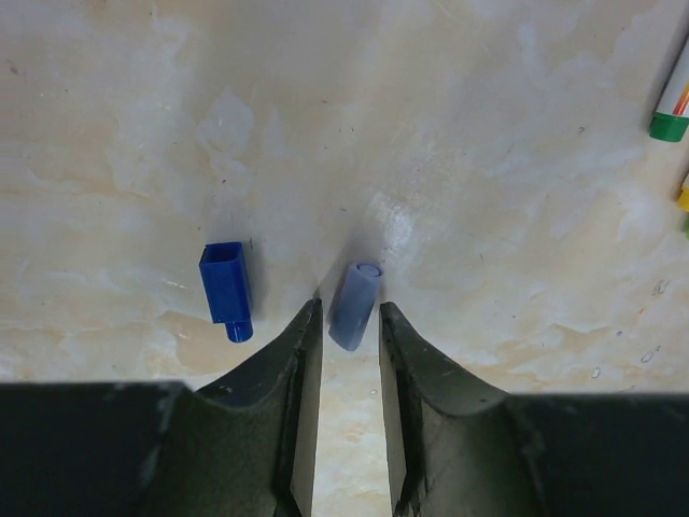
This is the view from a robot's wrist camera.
sideways move needed to align with the blue cap near x=223, y=266? Use a full sentence. Answer: Taken left-right from the claw, the blue cap near x=223, y=266 is located 39 mm left.
